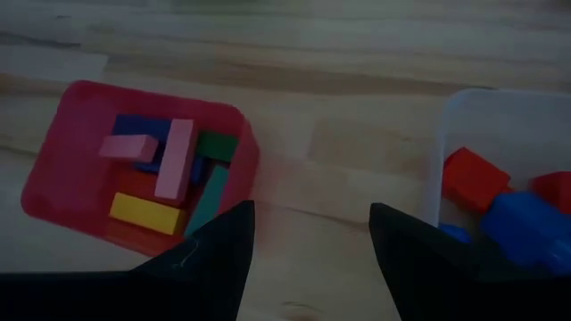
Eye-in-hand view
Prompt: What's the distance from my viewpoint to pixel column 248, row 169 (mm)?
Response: 256mm

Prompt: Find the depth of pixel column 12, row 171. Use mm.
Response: 345mm

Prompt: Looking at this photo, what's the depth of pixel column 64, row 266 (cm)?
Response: 30.1cm

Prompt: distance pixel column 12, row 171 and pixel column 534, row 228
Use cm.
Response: 51.3cm

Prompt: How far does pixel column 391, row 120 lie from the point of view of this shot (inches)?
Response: 10.4in

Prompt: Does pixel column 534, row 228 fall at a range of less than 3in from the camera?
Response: no

